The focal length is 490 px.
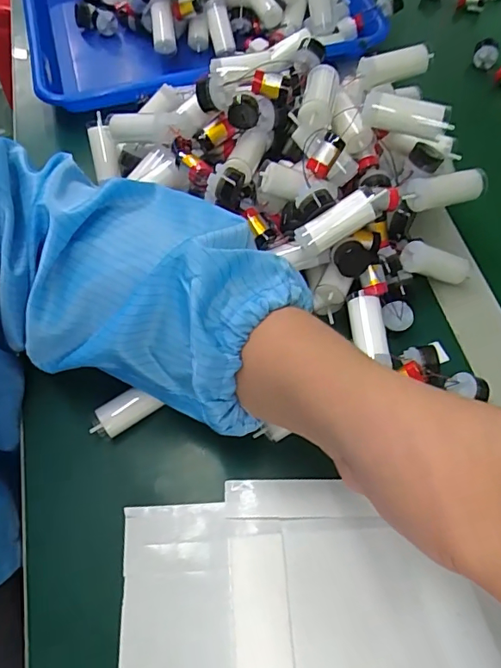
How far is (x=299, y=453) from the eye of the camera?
29.7 cm

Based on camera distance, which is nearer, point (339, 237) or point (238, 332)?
point (238, 332)

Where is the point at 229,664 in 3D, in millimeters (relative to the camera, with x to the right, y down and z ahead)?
(-11, 169, 250)

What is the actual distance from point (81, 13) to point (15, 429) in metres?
0.438

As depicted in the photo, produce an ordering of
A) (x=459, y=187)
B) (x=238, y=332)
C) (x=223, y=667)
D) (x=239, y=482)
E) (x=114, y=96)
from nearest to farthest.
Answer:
(x=238, y=332) < (x=223, y=667) < (x=239, y=482) < (x=459, y=187) < (x=114, y=96)

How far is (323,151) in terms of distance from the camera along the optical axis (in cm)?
31.3

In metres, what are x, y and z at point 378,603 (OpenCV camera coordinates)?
(0.070, 0.147, 0.267)

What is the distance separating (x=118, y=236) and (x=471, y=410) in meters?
0.189

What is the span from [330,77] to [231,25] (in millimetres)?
219

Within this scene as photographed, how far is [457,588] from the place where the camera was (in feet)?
0.860

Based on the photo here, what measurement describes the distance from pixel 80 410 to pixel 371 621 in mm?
205

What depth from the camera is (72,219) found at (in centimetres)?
24.6

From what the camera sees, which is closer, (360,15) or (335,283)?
(335,283)

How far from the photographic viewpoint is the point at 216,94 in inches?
12.62

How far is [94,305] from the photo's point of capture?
251 millimetres

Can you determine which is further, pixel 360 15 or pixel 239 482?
pixel 360 15

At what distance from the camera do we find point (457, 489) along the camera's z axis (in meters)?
0.171

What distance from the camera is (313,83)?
30.8 centimetres

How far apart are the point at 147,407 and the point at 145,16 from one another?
1.317 feet

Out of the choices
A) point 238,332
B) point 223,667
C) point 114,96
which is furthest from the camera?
point 114,96

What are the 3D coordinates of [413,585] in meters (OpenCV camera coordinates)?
(0.089, 0.137, 0.267)

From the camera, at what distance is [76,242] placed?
10.10 inches
